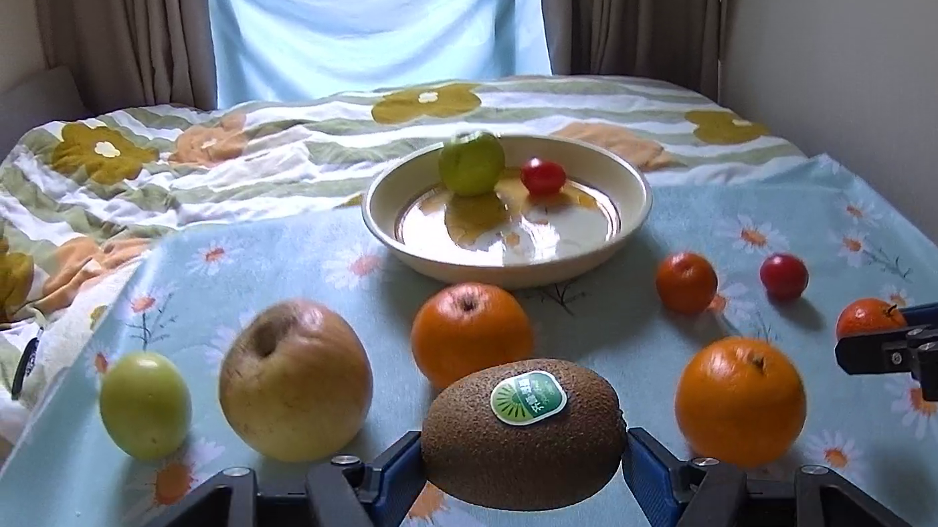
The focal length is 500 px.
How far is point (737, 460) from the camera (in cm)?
19.1
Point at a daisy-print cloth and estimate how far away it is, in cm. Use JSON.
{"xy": [769, 212], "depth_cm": 38.4}
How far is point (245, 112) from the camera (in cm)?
107.8
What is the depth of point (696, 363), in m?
0.208
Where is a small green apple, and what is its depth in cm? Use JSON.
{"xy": [144, 405], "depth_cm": 18.6}
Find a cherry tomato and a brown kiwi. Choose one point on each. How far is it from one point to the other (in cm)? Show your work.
Cherry tomato: at (542, 176), depth: about 36.8 cm
Brown kiwi: at (524, 433), depth: about 12.8 cm
Difference across the image: about 14.3 cm
Depth difference = 36.8 - 12.8 = 24.0 cm
Distance = sqrt(difference across the image^2 + depth difference^2) = sqrt(14.3^2 + 24.0^2) = 27.9 cm
